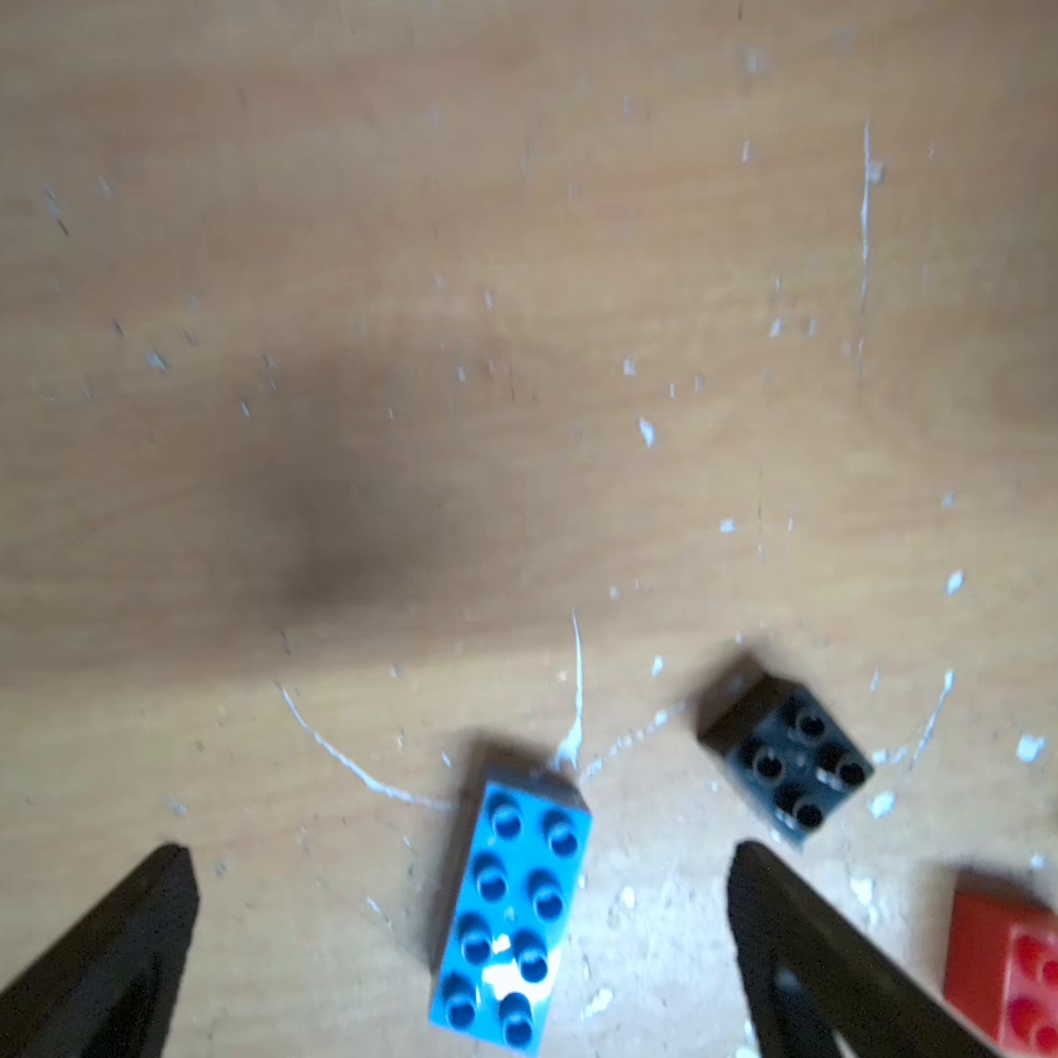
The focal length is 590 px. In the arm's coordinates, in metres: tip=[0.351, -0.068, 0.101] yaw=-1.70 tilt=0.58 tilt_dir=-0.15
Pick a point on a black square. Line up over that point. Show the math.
Black square: pixel (789, 762)
Going straight down, the gripper lands at: (443, 738)
Gap right in the picture ≈ 0.100 m
Gap up in the picture ≈ -0.004 m
Picture right, in the arm's axes = (cos(yaw), sin(yaw)) = (cos(-1.70), sin(-1.70)) = (-0.129, -0.992)
Picture up, in the arm's axes = (-sin(yaw), cos(yaw)) = (0.992, -0.129)
Move = gap right × picture right + gap up × picture up = 0.100 × (-0.129, -0.992) + (-0.004) × (0.992, -0.129) = (-0.017, -0.099) m
New position = tip + move = (0.351, -0.068) + (-0.017, -0.099) = (0.334, -0.167) m
Distance to move = √((-0.017)² + (-0.099)²) = 0.100 m
Already lined up (within 0.02 m)? 0.100 ≥ 0.02, so no
